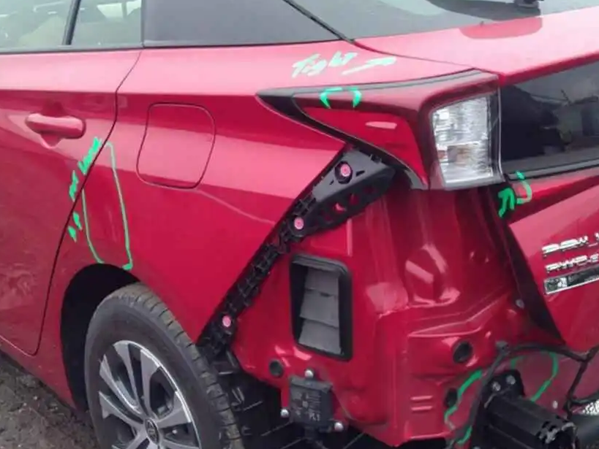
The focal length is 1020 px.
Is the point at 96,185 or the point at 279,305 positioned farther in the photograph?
the point at 96,185

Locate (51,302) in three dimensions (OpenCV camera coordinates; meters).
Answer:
(-0.72, 0.23, 2.98)

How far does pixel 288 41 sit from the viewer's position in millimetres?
2244

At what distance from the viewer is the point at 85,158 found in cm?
262

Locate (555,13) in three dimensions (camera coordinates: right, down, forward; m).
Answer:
(0.58, -0.48, 2.32)

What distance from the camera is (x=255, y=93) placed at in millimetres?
2147

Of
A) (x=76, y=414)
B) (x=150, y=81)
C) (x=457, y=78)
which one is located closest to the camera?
(x=457, y=78)

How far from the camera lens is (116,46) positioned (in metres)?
2.63

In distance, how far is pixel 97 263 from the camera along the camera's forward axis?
8.84ft

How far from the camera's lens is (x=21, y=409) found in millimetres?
3623

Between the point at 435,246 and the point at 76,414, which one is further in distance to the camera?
the point at 76,414

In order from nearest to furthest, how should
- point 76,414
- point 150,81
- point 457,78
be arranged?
point 457,78 < point 150,81 < point 76,414

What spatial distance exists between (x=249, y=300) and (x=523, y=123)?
705 millimetres

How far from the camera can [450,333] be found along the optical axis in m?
2.04

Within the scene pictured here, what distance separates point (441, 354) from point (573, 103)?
57 centimetres

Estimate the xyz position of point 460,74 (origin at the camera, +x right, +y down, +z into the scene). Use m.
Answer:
(0.30, -0.28, 1.94)

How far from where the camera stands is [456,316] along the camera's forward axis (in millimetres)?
2049

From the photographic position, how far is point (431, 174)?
192 centimetres

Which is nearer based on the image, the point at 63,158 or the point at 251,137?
the point at 251,137

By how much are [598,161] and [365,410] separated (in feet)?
2.29

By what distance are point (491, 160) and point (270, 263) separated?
52 centimetres

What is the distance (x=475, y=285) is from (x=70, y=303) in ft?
4.51

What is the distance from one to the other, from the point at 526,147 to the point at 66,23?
56.3 inches
